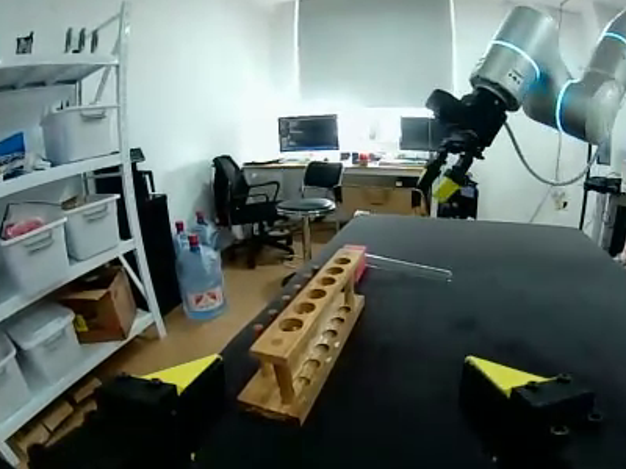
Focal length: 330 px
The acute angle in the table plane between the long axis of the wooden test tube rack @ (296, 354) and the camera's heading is 29 deg.
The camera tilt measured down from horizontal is 17 deg.
